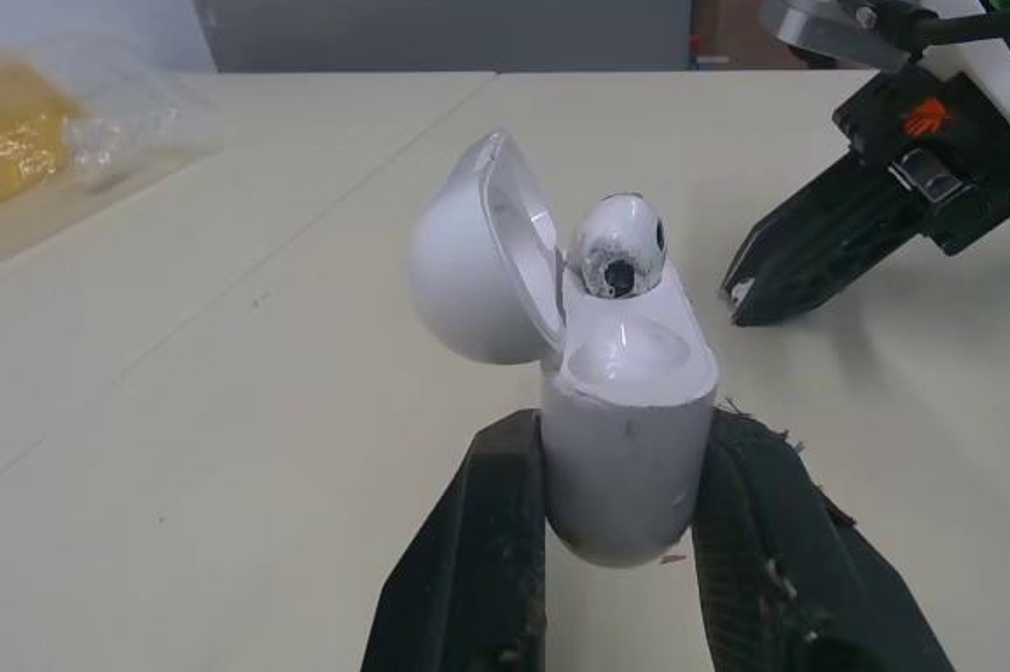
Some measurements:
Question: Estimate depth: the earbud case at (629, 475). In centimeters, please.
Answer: Approximately 7.8 cm.

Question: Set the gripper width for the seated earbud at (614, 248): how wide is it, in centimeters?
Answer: Approximately 1.2 cm.

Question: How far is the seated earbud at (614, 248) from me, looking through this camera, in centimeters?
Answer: Approximately 8.4 cm.

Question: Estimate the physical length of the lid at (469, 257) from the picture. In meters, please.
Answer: Approximately 0.029 m.

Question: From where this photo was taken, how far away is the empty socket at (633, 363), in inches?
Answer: Approximately 3.0 in.

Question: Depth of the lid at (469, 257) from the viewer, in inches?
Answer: Approximately 2.8 in.

